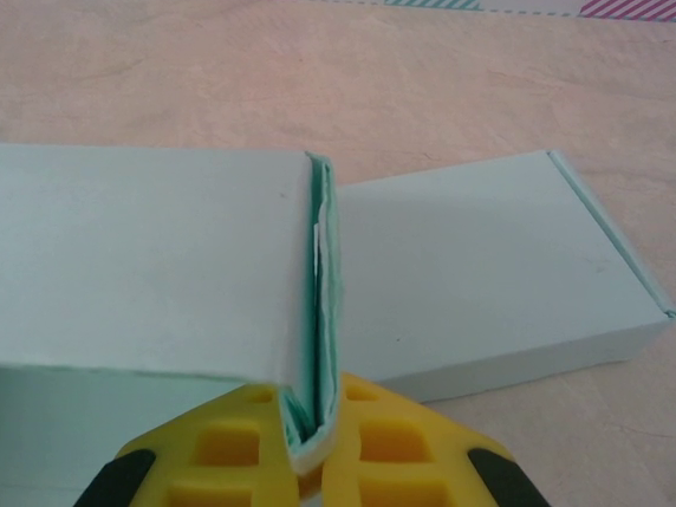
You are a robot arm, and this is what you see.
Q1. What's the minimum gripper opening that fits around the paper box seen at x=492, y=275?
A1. 13.1 centimeters

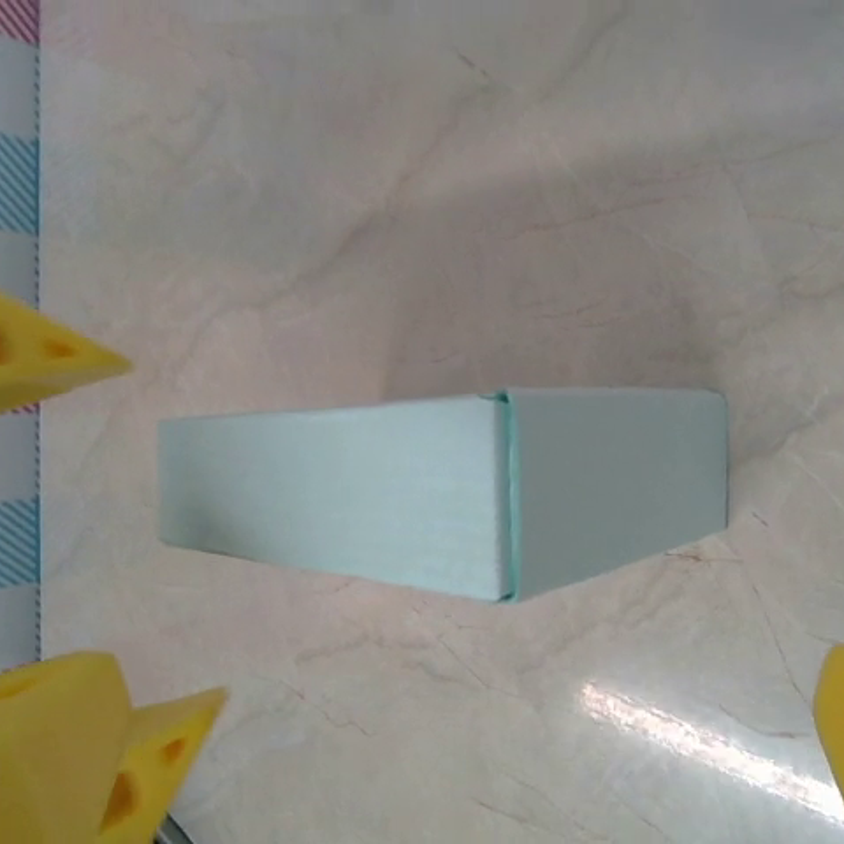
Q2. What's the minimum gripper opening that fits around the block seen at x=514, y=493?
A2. 3.9 centimeters

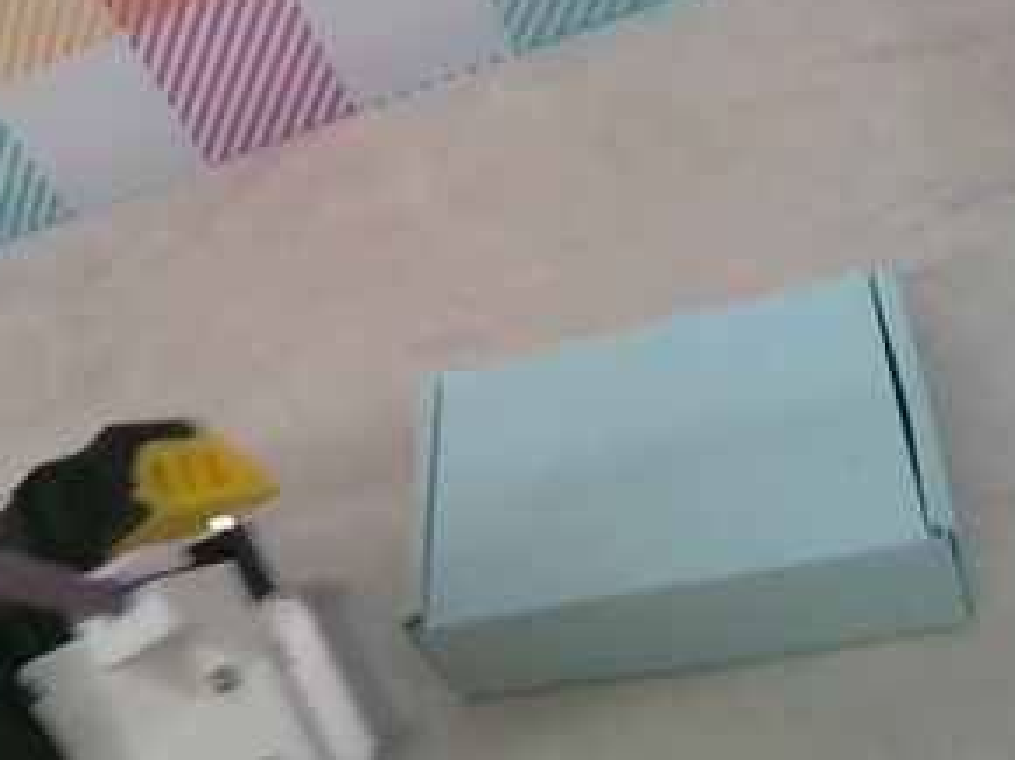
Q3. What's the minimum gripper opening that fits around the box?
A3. 15.0 centimeters

